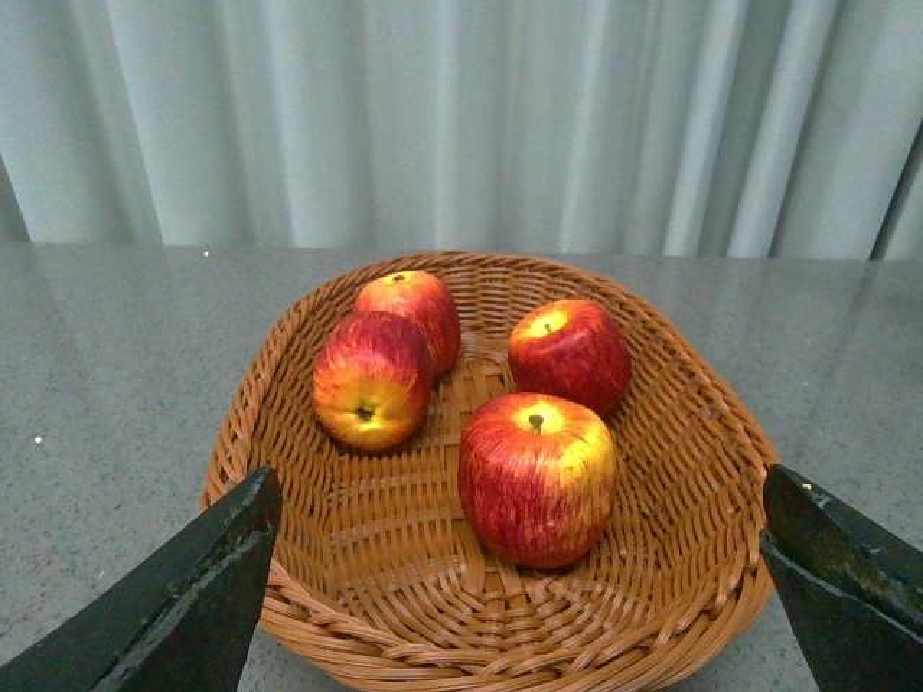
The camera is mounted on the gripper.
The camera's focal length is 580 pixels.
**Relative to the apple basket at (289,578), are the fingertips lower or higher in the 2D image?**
higher

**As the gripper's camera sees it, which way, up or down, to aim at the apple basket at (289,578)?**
down

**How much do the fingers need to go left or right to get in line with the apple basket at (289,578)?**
6.3 centimeters to the left

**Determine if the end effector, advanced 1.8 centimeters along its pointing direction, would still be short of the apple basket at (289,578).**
yep

